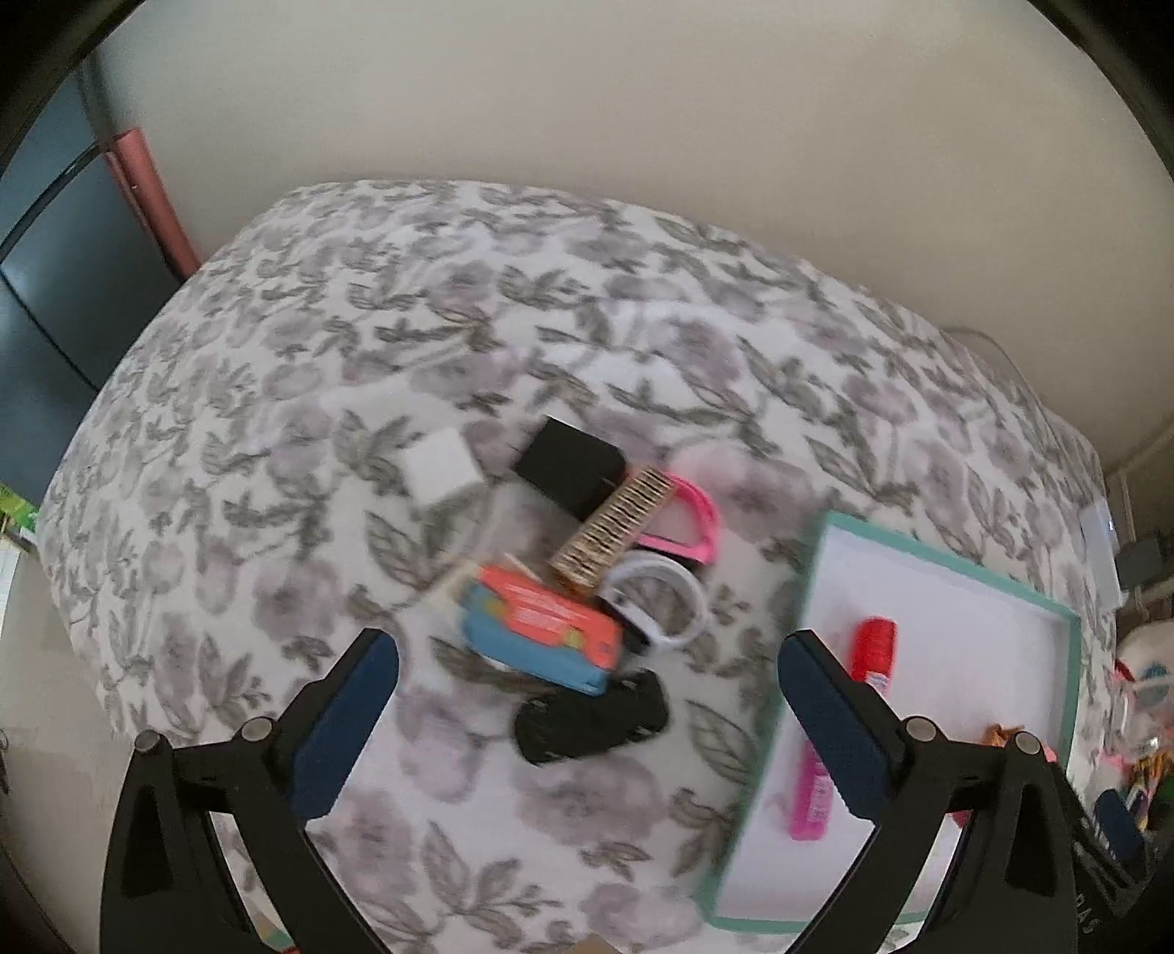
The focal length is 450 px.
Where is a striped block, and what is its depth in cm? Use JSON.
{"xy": [608, 531], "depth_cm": 21.6}
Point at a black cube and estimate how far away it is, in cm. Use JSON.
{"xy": [569, 466], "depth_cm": 23.4}
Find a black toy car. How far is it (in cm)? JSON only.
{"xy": [587, 722], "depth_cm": 18.8}
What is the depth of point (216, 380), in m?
0.314
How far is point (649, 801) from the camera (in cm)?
19.2
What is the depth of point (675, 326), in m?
0.316
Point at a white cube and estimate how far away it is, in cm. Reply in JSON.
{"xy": [439, 470], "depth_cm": 24.2}
